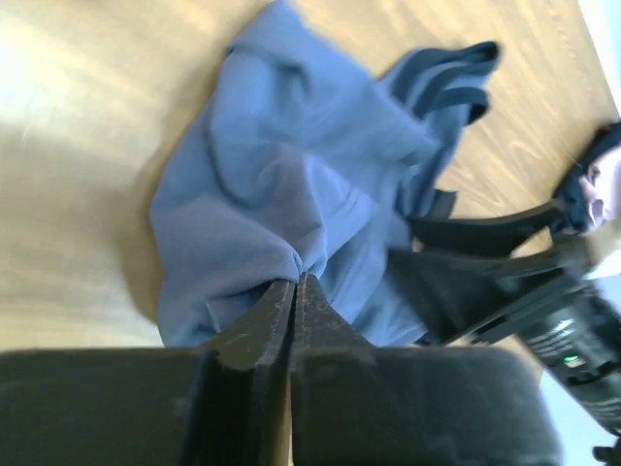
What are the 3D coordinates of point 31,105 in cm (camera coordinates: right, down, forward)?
(-13.6, -6.4, 18.2)

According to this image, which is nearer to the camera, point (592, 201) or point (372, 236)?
point (372, 236)

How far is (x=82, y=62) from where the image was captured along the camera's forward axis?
0.625ft

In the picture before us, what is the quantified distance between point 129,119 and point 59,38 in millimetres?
46

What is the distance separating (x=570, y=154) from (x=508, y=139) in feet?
0.703

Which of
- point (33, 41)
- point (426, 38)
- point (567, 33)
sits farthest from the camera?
point (567, 33)

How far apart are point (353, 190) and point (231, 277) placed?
0.101m

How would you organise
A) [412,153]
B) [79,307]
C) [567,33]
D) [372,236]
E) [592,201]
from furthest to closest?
[592,201]
[567,33]
[412,153]
[372,236]
[79,307]

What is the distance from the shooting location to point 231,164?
0.216 m

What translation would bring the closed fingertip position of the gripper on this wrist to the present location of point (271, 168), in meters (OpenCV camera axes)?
(-0.018, -0.056, 0.065)

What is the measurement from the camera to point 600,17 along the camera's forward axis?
554 mm

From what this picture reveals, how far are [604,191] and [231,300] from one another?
2.093 ft

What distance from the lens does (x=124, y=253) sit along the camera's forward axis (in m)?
0.223

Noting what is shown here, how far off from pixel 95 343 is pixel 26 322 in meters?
0.038

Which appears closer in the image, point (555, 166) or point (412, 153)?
point (412, 153)

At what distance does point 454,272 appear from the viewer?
245 mm

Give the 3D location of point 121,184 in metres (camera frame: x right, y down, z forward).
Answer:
(-0.109, -0.030, 0.214)

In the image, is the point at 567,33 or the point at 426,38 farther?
the point at 567,33

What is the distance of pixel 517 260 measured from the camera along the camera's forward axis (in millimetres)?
222

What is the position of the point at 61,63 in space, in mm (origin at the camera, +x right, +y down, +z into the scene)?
(-124, -86, 185)

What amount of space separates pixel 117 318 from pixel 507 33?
1.568 ft

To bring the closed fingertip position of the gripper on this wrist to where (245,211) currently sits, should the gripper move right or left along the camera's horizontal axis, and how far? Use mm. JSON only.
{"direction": "left", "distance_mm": 32}

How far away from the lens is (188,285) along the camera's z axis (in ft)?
0.654

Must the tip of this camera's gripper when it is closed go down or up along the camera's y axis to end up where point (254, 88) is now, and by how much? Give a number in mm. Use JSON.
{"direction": "up", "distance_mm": 102}

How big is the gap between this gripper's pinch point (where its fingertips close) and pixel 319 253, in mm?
49

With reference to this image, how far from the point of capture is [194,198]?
0.705ft

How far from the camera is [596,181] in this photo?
57.5cm
